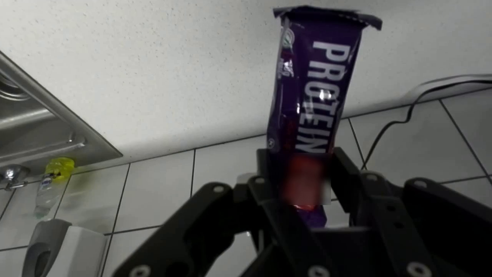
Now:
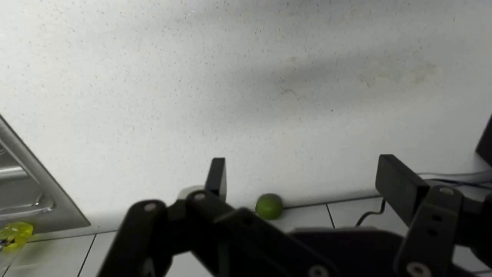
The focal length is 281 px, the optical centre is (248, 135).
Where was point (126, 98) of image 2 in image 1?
[123, 25]
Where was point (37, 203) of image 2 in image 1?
[70, 140]
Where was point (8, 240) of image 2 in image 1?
[55, 173]
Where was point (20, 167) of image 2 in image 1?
[46, 109]
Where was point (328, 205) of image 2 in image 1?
[350, 119]
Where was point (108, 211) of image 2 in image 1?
[135, 142]
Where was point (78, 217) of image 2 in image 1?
[110, 149]
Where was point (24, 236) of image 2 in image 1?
[66, 169]
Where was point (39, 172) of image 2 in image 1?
[63, 111]
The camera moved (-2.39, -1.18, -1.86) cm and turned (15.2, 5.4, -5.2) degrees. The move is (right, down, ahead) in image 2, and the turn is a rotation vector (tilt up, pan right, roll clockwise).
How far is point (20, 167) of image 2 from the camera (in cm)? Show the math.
In image 1: (46, 109)
Lens distortion: small
Without the rotation = (46, 109) rotated by (-15.2, -5.4, 5.2) degrees = (2, 164)
Shift in x = 2 - 20 = -18 px
Pixels from centre = 2 - 248 = -246 px
Depth = (focal length · move right - pixels from centre · move ahead) / shift = (281 · (-2.39) - (-246) · (-1.86)) / (-18) = (-671.59 - 457.56) / (-18) = -1129.15 / (-18) = 62.7 cm
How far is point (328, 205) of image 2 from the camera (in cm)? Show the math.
In image 1: (350, 119)
Lens distortion: small
Without the rotation = (350, 119) rotated by (-15.2, -5.4, 5.2) degrees = (321, 202)
Shift in x = 321 - 328 = -7 px, too small to triangulate
Estimated depth ≈ 70.6 cm
